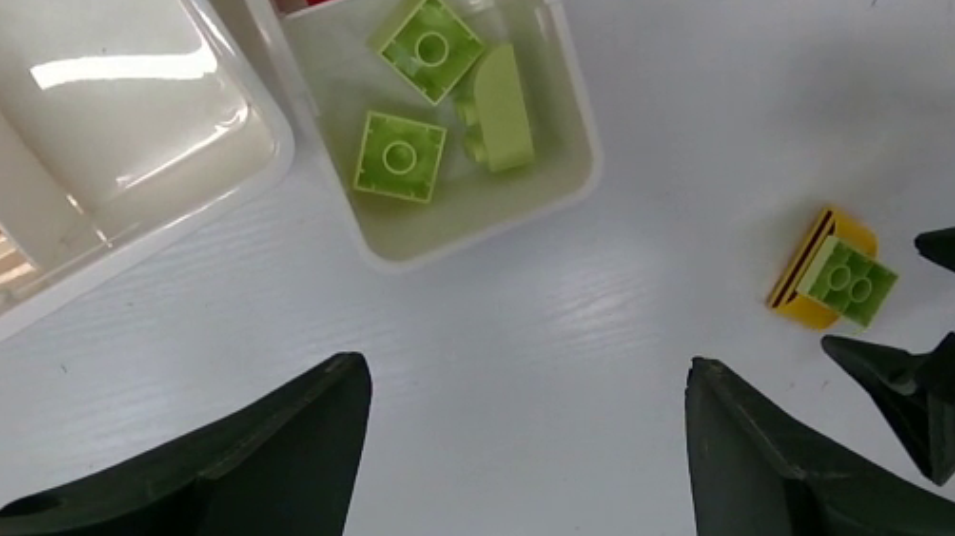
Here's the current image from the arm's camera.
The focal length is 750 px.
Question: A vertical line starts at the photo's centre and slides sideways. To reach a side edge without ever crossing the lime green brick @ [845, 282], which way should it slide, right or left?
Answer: left

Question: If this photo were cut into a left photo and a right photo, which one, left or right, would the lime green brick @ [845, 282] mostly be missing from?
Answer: left

